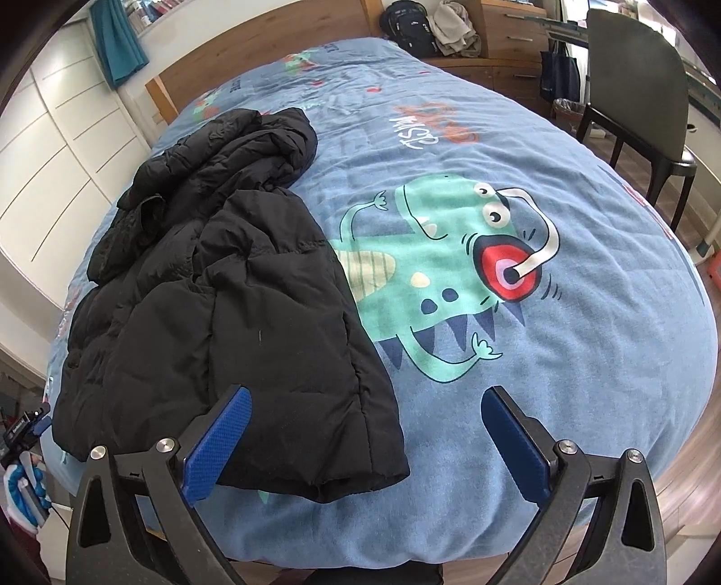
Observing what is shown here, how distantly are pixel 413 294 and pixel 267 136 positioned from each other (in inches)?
11.35

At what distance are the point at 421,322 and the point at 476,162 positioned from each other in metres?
0.224

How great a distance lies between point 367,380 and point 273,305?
2.90 inches

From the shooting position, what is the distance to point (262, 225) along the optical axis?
23.7cm

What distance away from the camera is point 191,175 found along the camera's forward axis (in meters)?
0.306

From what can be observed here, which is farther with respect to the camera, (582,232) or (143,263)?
(143,263)

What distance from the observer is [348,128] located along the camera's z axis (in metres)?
0.428

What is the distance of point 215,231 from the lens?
0.766 feet

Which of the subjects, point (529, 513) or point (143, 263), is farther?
point (143, 263)

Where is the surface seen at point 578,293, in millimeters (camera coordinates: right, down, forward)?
(179, -11, 184)

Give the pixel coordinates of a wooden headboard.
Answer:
(253, 49)

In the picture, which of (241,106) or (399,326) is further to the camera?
(241,106)

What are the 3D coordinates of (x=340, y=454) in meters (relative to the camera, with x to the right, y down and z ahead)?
(-0.012, 0.070, 0.117)

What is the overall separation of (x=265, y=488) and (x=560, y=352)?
0.715 feet

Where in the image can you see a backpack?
(410, 22)

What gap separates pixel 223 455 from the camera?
0.076 m

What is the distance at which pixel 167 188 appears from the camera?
0.300 metres

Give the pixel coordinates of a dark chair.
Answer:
(639, 90)

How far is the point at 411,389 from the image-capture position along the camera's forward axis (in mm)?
185

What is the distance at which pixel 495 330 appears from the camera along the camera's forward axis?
0.628ft

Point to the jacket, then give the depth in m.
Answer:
[225,288], 0.195 m
